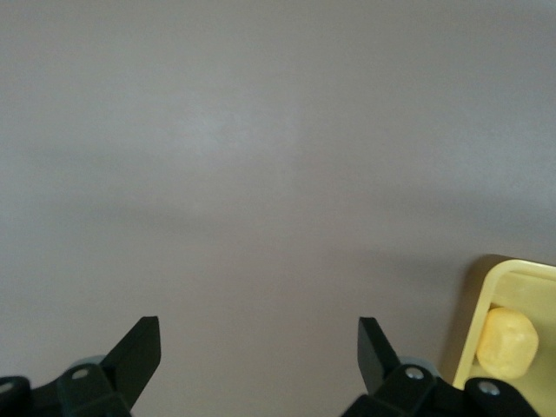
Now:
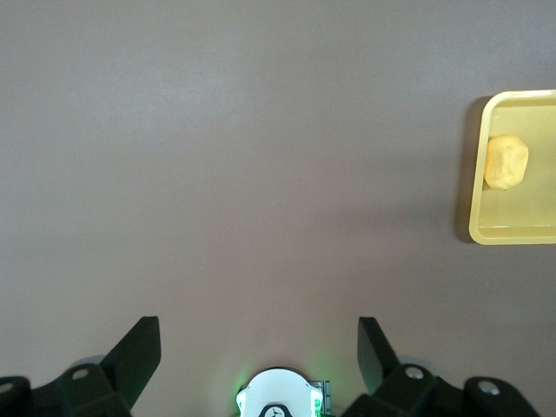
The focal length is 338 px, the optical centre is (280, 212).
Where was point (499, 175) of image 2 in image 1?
[495, 361]
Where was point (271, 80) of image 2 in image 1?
[245, 175]
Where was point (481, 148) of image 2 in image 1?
[479, 314]
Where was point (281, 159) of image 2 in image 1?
[238, 263]
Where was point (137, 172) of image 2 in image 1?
[86, 235]
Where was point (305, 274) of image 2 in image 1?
[239, 398]
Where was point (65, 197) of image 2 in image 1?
[10, 240]
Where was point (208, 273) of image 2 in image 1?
hidden
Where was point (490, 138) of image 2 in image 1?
[492, 306]
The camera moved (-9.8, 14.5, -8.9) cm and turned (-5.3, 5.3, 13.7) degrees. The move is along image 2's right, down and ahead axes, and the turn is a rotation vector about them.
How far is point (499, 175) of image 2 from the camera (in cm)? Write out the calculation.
Same point in image 1: (495, 361)
Lens distortion: small
Corrected for the turn = (495, 361) rotated by (5.3, -5.3, -13.7) degrees = (471, 272)
Disparity in y = 272 - 175 = 97 px
Pixels from centre = 272 - 212 = 60 px
Depth = (focal length * move down - pixels from centre * move ahead) / disparity = (338 * 14.5 - 60 * (-8.9)) / 97 = (4901 - (-534)) / 97 = 5435 / 97 = 56.0 cm
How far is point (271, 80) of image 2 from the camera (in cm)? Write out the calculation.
Same point in image 1: (245, 175)
Lens distortion: small
Corrected for the turn = (245, 175) rotated by (5.3, -5.3, -13.7) degrees = (201, 156)
Disparity in y = 156 - 80 = 76 px
Pixels from centre = 156 - 212 = -56 px
Depth = (focal length * move down - pixels from centre * move ahead) / disparity = (338 * 14.5 - (-56) * (-8.9)) / 76 = (4901 - 498.4) / 76 = 4402.6 / 76 = 57.9 cm
